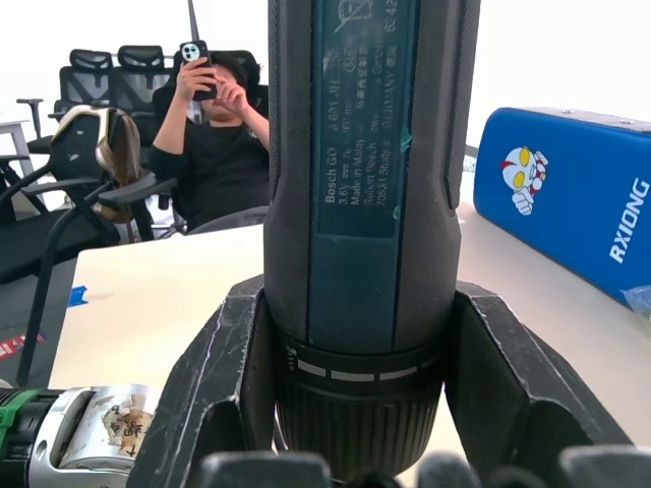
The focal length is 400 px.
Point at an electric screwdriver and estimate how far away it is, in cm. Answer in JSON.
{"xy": [369, 101], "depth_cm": 6.0}
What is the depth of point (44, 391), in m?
0.21
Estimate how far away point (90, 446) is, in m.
0.18
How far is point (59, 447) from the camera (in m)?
0.19
